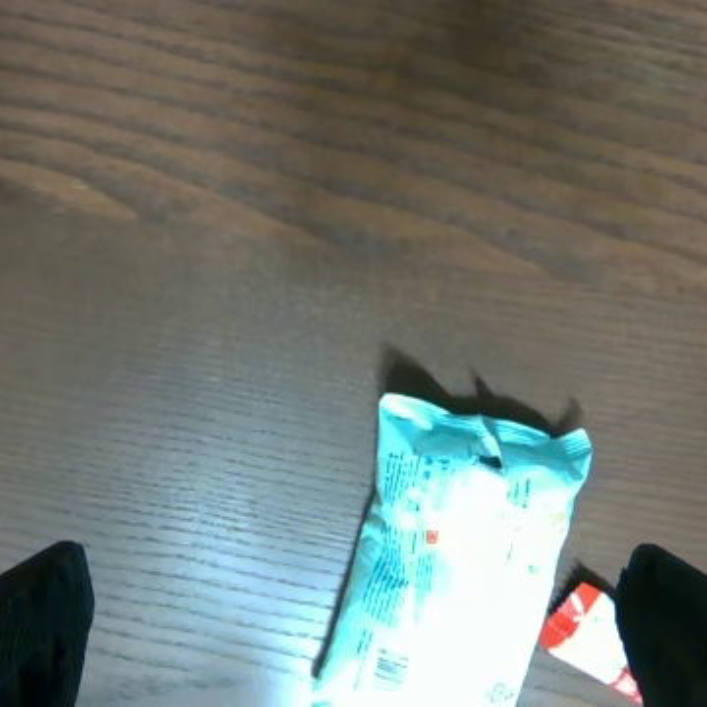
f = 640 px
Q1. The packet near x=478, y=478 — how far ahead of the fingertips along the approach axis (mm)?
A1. roughly 117 mm

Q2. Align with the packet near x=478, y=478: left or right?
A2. right

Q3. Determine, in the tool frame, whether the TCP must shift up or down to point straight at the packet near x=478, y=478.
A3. down

